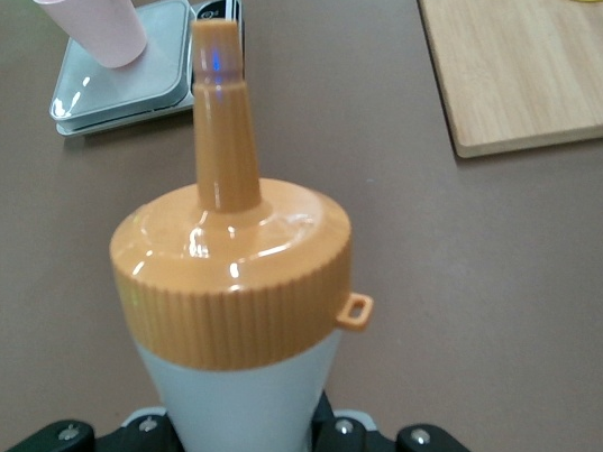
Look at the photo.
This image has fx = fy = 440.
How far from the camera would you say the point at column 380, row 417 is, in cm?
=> About 27.0 cm
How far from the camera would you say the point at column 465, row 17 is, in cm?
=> About 37.9 cm
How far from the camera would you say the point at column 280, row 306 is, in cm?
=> About 7.6 cm
